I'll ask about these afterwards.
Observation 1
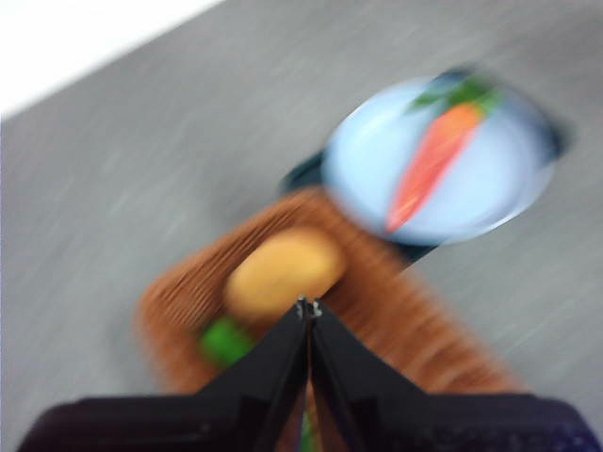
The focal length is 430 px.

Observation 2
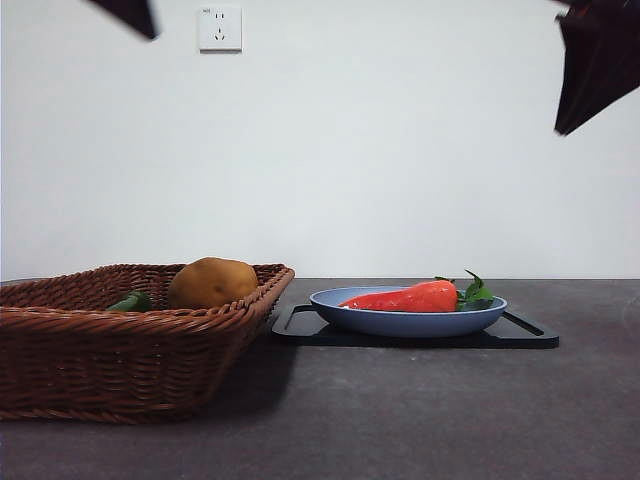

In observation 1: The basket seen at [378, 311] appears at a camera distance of 0.36 m.
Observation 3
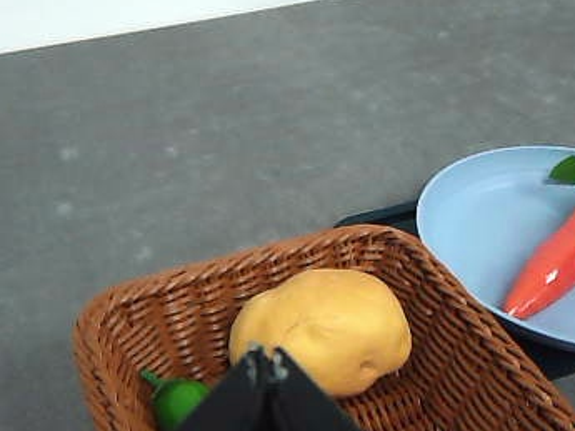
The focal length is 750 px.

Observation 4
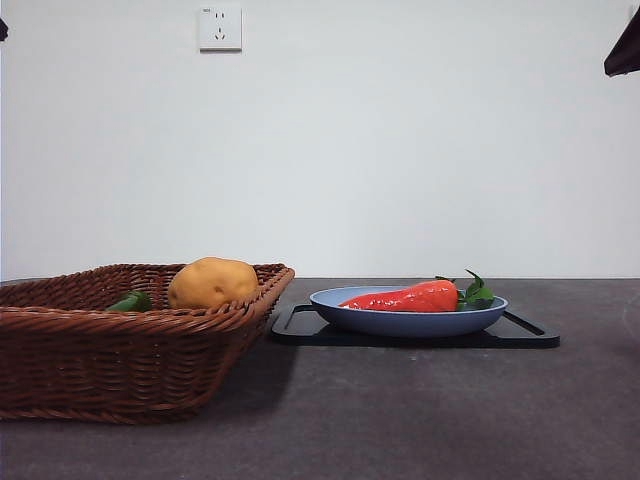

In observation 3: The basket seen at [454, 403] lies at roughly 0.39 m from the camera.
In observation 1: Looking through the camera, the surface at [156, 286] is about 0.37 m away.
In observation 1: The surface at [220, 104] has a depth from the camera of 0.56 m.
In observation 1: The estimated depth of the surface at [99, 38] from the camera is 0.62 m.
